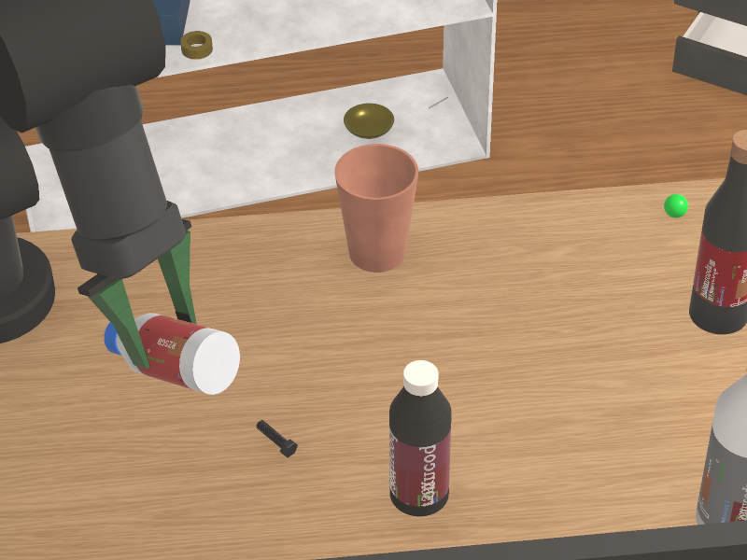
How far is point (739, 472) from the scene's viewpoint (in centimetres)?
159.5

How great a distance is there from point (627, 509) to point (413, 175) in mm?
411

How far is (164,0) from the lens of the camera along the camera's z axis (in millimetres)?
3039

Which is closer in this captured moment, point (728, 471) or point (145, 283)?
point (728, 471)

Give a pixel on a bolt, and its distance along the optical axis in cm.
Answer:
(277,439), 175.0 cm

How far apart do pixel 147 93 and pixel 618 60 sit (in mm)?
898

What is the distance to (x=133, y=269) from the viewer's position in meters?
1.37

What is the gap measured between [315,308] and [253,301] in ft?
0.21

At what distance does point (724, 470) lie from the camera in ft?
5.27

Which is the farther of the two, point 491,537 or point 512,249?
point 512,249

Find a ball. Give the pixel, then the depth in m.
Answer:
(676, 205), 1.960 m

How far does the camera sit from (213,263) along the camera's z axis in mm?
1935

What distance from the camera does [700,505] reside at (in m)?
1.67

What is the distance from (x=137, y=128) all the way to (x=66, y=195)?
7.4 centimetres

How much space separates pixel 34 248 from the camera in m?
1.90

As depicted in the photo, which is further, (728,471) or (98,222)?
(728,471)

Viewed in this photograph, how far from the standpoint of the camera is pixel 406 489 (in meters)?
1.68

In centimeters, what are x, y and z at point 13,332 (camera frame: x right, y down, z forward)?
(-36.0, 5.3, 184.9)

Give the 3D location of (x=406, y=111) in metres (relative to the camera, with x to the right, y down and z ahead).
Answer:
(0.061, -0.312, 3.421)
